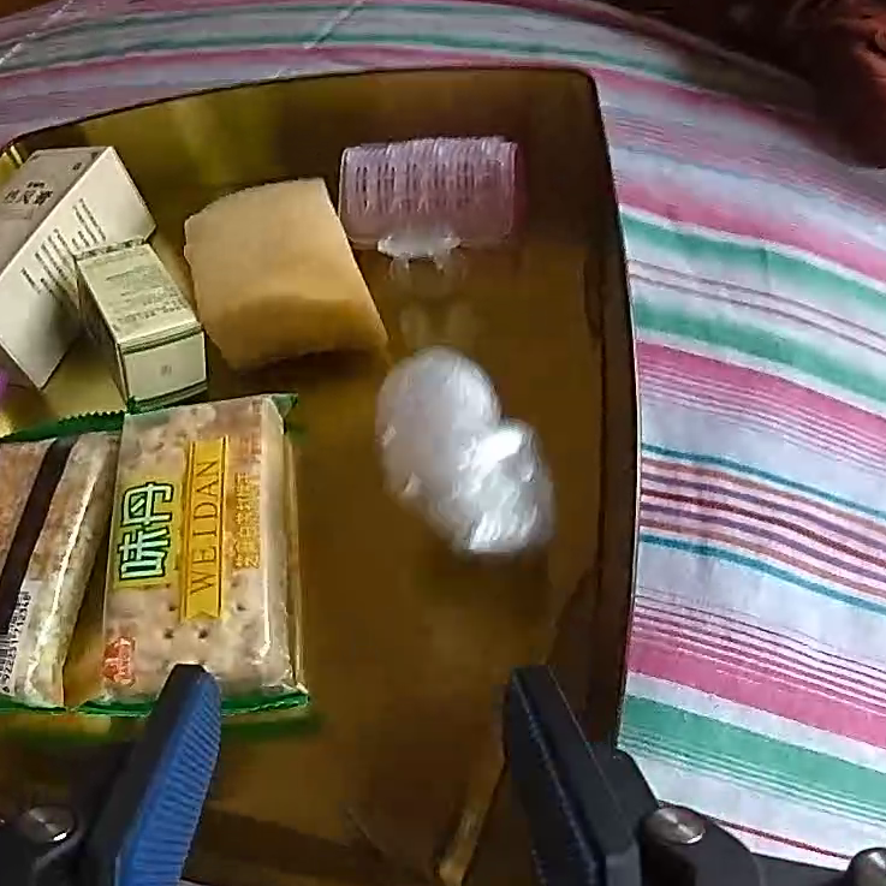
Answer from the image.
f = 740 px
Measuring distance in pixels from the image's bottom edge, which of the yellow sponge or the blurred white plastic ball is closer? the blurred white plastic ball
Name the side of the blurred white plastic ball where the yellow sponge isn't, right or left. right
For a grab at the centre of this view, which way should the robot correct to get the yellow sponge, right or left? left
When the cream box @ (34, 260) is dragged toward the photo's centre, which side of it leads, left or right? right
